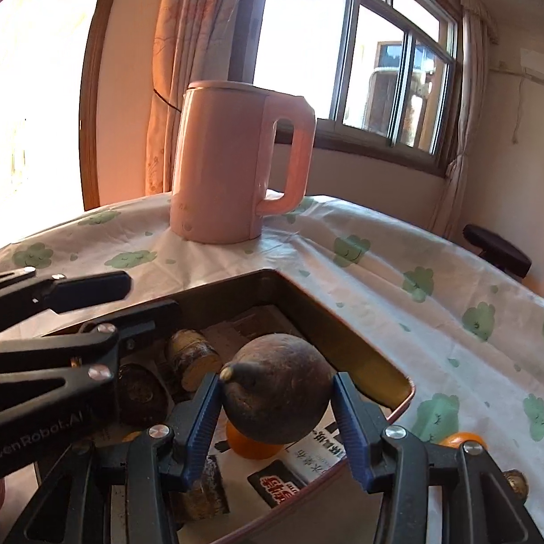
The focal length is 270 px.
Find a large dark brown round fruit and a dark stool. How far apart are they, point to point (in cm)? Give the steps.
Large dark brown round fruit: at (277, 379), depth ≈ 9.5 cm
Dark stool: at (498, 250), depth ≈ 132.6 cm
Offset across the image ≈ 152.2 cm
Depth offset = 132.6 − 9.5 = 123.1 cm
Straight-line distance = √(offset across the image² + depth offset²) = √(152.2² + 123.1²) = 195.8 cm
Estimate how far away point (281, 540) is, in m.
0.103
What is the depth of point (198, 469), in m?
0.070
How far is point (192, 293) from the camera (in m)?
0.187
